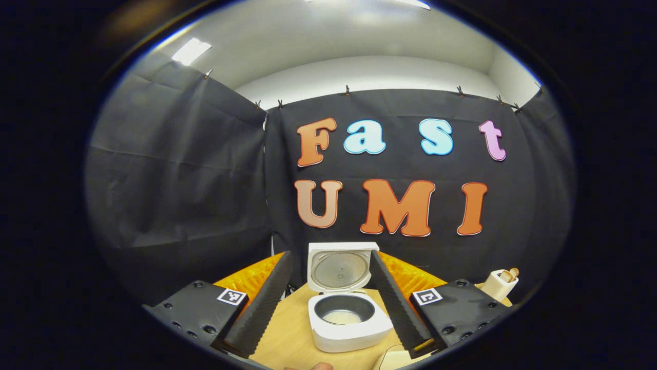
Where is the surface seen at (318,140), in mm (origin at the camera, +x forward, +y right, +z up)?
(965, -60, 323)

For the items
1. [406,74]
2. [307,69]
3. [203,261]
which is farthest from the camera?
[307,69]

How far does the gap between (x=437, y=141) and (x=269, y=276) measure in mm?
920

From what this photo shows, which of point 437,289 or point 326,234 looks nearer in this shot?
point 437,289

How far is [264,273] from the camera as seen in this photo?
10.2cm

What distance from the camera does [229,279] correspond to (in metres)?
0.09

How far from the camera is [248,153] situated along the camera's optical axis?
0.98m

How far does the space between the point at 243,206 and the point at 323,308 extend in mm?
764

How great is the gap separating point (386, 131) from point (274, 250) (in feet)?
3.82

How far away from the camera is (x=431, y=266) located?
63.9 cm

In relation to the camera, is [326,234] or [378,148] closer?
[378,148]

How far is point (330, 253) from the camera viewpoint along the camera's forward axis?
0.46 meters

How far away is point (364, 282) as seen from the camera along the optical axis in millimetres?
495

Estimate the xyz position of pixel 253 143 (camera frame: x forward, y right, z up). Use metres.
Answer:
(1.032, -0.528, 0.342)

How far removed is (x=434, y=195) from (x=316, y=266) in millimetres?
645

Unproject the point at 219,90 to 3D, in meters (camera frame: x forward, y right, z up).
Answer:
(0.697, -0.692, 0.694)

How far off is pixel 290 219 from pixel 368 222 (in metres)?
0.54

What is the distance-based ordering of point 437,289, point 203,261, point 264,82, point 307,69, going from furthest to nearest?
1. point 264,82
2. point 307,69
3. point 203,261
4. point 437,289

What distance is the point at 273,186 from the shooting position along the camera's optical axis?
43.02 inches

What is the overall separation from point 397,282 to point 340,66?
1557 millimetres

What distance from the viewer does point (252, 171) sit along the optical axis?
1005 millimetres

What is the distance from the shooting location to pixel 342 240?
2.855 ft

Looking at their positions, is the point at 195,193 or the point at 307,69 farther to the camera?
the point at 307,69
